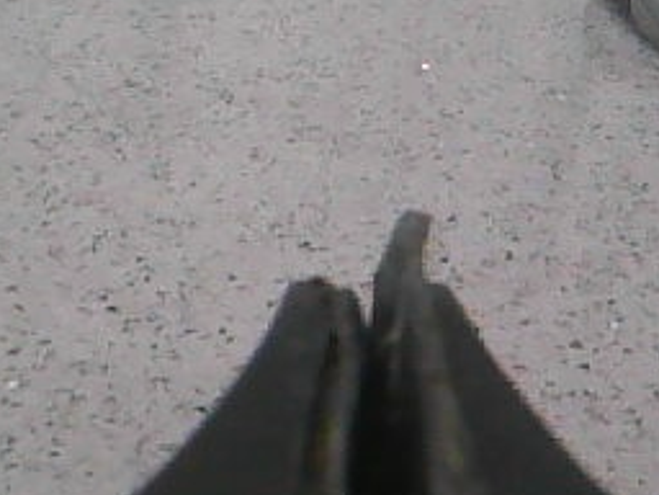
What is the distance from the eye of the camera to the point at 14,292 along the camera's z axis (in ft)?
0.909

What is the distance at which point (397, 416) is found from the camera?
109mm

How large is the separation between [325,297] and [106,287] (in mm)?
168

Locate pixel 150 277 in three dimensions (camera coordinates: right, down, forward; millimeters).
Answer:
(-40, 6, 286)

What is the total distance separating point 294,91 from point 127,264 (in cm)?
10.6

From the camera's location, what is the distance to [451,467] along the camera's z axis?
0.292ft

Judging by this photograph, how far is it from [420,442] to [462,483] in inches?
0.46

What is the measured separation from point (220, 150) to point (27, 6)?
4.50 inches

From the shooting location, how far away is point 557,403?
0.856 ft

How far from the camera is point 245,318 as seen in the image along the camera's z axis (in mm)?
276

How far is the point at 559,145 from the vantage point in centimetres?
36.2

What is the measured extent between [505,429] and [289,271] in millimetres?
199

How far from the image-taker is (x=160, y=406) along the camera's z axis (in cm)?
25.0

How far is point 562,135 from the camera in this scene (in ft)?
1.203

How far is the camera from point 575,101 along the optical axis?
0.389 metres

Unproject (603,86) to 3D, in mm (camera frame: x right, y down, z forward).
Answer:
(88, -51, 401)

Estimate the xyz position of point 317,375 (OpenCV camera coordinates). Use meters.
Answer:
(-0.001, 0.010, 0.104)

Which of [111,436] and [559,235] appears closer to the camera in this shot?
[111,436]

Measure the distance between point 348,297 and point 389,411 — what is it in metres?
0.015
